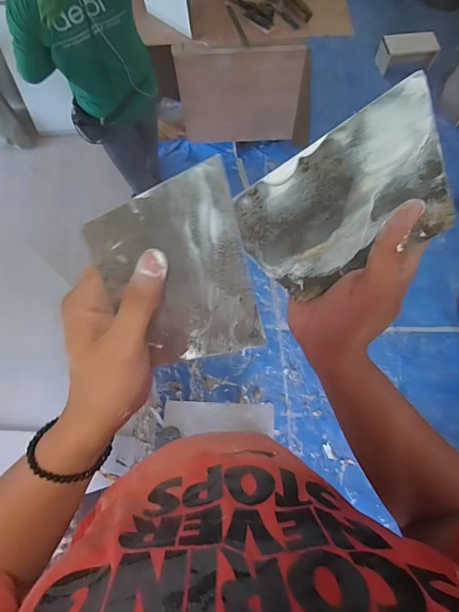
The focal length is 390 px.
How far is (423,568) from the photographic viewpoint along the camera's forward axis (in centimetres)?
27.5

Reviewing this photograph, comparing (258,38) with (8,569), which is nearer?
(8,569)

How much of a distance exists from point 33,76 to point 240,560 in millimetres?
1709

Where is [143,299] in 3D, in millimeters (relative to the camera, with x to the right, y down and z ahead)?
(-55, -5, 248)

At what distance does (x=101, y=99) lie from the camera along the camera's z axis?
1.529 m

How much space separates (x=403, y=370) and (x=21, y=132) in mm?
2646

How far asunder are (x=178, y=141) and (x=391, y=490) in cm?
250.8

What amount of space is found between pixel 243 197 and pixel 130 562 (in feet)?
0.826

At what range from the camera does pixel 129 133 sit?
179.5cm

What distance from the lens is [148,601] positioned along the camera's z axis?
23.0 centimetres

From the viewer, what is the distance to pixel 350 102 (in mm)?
2340

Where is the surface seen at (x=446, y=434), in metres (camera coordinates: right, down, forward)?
(1.080, 0.636, 1.920)

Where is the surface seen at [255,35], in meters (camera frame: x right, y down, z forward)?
(0.124, -1.296, 1.795)

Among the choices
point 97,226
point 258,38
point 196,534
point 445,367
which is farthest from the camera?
point 445,367

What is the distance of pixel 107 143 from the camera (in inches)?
69.23

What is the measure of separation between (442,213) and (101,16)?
1461 millimetres

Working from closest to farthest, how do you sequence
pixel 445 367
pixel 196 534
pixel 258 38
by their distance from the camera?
pixel 196 534 → pixel 258 38 → pixel 445 367

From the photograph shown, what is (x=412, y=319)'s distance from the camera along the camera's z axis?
205.4 cm

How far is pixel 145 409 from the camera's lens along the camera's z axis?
196.5 centimetres

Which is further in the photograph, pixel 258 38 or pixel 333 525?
pixel 258 38

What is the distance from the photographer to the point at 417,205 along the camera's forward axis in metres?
0.230

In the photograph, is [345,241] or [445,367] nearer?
[345,241]

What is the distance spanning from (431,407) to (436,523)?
5.929 feet
